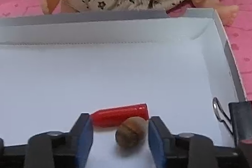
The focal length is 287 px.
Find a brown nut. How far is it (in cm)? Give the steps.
Pixel: (131, 133)
Opposite edges: (123, 148), (138, 117)
Span in the image = √((138 − 123)² + (148 − 117)²) = 34 px
Physical span ≈ 2.2 cm
Distance from the camera = focal length × physical span ÷ span in the image = 287 × 2.2 ÷ 34 = 18.6 cm
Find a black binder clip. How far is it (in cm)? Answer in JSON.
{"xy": [244, 117], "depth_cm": 15.0}
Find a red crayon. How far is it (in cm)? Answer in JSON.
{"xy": [121, 114], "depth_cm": 19.3}
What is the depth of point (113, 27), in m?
0.278
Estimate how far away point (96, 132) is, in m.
0.196
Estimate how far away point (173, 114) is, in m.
0.201
